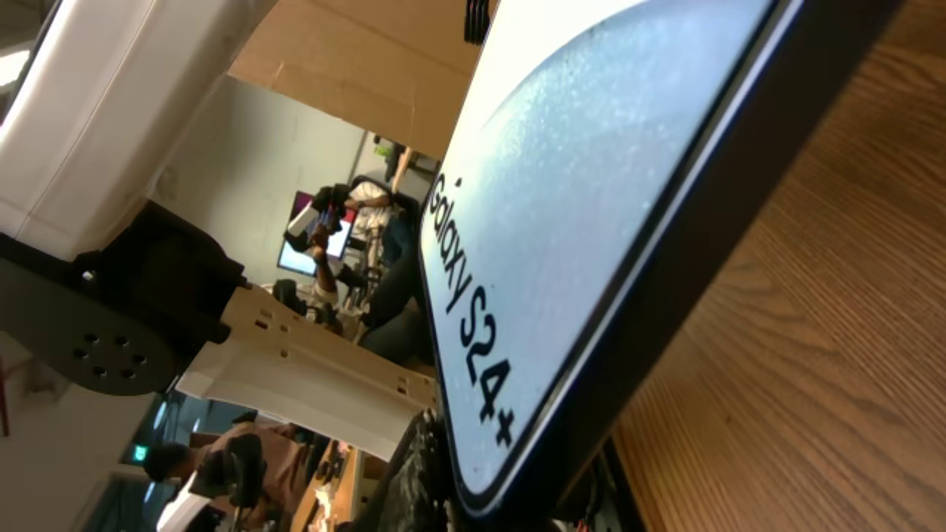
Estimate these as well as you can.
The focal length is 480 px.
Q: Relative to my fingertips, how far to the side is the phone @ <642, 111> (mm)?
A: Right 15 millimeters.
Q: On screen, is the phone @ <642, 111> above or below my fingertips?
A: Above.
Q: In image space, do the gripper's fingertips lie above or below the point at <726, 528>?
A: Above.
